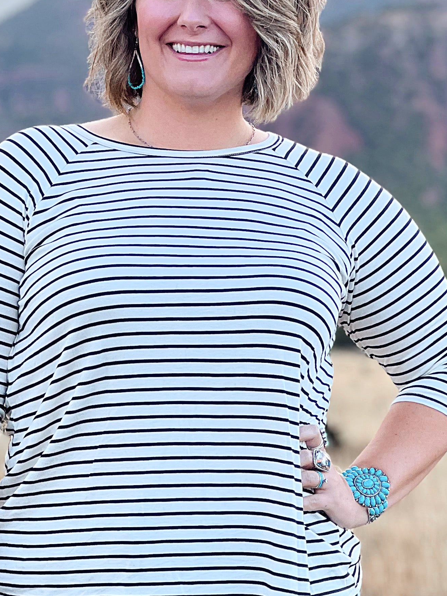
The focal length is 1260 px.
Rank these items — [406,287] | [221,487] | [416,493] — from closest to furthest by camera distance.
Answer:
[221,487]
[406,287]
[416,493]

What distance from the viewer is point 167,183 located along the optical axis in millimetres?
1720

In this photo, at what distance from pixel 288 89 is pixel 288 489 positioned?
2.09ft

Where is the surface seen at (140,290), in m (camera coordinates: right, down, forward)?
(-0.10, -0.01, 1.61)

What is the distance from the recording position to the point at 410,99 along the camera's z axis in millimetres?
76091

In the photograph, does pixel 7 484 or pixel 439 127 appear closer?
pixel 7 484

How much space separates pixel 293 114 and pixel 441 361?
244ft

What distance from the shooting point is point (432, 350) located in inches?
74.3

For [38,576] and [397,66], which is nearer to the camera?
[38,576]

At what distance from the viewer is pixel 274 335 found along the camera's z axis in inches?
64.4

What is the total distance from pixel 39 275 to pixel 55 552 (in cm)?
35

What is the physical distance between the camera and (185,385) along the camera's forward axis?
158cm

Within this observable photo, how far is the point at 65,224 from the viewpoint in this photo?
5.48 ft

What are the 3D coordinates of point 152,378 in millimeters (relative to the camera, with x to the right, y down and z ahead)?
(-88, 99, 1578)

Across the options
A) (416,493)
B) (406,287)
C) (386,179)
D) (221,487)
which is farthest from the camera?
(386,179)

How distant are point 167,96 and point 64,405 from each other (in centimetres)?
50

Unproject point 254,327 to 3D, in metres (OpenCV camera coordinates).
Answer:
(0.04, 0.04, 1.63)

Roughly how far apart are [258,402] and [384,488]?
0.31 m

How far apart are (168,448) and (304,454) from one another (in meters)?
0.20

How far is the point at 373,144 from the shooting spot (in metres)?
72.8

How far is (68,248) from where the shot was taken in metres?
1.64

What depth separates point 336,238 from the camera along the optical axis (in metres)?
1.80
